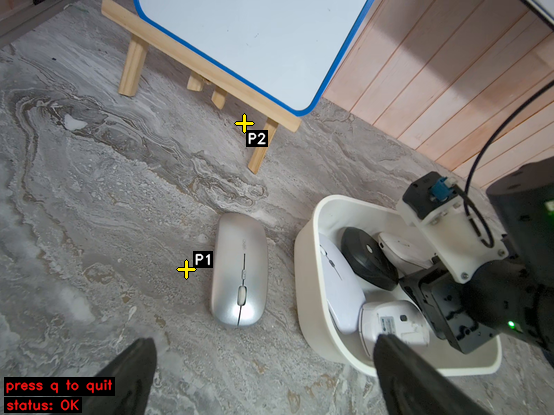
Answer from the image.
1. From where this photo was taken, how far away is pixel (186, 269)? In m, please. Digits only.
0.219
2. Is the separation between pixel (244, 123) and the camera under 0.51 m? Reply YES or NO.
YES
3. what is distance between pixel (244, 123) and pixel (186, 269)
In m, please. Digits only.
0.221
